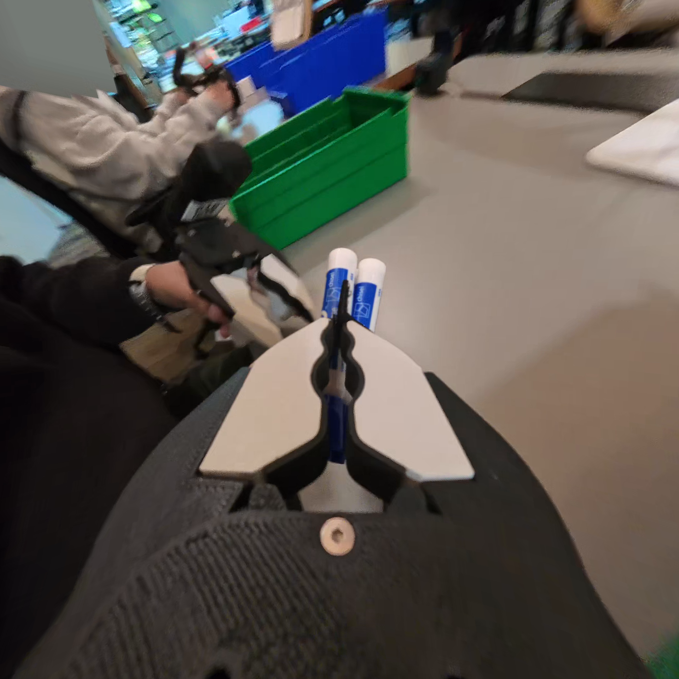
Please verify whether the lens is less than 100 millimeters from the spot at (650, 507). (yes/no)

no

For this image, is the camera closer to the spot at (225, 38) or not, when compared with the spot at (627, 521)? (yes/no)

no

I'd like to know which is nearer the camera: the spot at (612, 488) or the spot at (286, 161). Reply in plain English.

That would be the spot at (612, 488).

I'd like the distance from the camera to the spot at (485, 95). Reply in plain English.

Around 553 millimeters.

